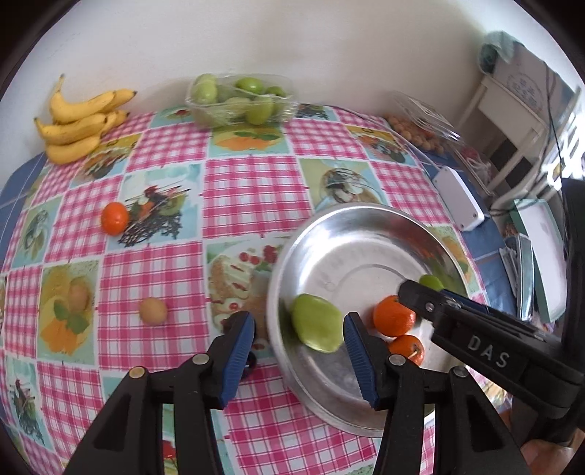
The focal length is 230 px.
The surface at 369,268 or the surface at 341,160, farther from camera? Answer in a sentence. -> Depth comparison of the surface at 369,268 and the surface at 341,160: the farther is the surface at 341,160.
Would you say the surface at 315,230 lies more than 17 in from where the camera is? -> No
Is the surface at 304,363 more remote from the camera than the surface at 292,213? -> No
